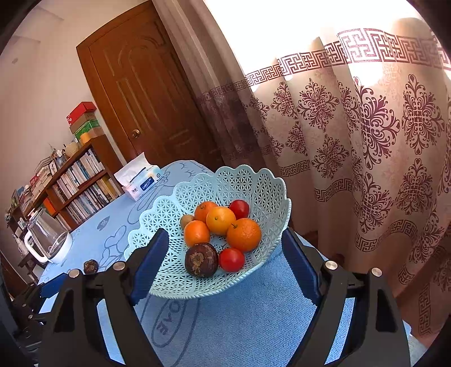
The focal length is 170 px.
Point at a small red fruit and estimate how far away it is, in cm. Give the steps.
Location: (232, 260)
Opposite edges: (218, 260), (245, 260)
Size in pixels = 245 - 218 = 27 px
Physical size ≈ 2.7 cm
Depth = focal length * physical size / size in pixels = 170 * 2.7 / 27 = 17.0 cm
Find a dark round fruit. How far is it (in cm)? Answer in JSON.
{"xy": [201, 260], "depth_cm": 17.7}
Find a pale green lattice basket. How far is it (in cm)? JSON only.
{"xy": [245, 175], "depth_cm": 26.4}
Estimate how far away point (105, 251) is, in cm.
31.4
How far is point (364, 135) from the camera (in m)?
0.200
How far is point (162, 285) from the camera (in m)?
0.157
